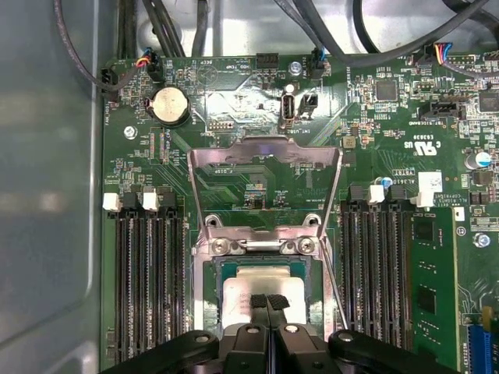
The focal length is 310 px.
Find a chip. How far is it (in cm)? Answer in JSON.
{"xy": [385, 87], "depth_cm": 17.5}
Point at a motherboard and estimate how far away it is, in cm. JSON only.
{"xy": [391, 143], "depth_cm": 17.4}
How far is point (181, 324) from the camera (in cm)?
16.8
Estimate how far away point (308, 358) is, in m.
0.090
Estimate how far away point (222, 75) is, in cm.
17.8
